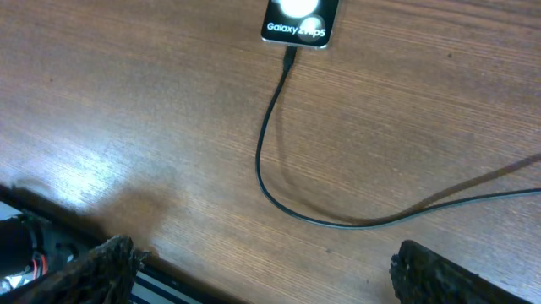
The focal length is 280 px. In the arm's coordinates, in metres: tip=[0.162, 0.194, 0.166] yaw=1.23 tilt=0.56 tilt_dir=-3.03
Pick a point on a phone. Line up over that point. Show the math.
Phone: pixel (299, 19)
Where the gripper would land: (316, 200)
Error right in the picture ≈ -0.014 m
Error up in the picture ≈ 0.178 m
Picture right, in the arm's axes = (cos(yaw), sin(yaw)) = (cos(1.23), sin(1.23)) = (0.334, 0.942)
Picture up, in the arm's axes = (-sin(yaw), cos(yaw)) = (-0.942, 0.334)
Move = error right · picture right + error up · picture up = -0.014 · (0.334, 0.942) + 0.178 · (-0.942, 0.334) = (-0.172, 0.046) m
New position = tip + move = (0.162, 0.194) + (-0.172, 0.046) = (-0.010, 0.240) m
Length of the move = √((-0.172)² + 0.046²) = 0.178 m
Lined up before the move (within 0.02 m)? 0.178 ≥ 0.02, so no
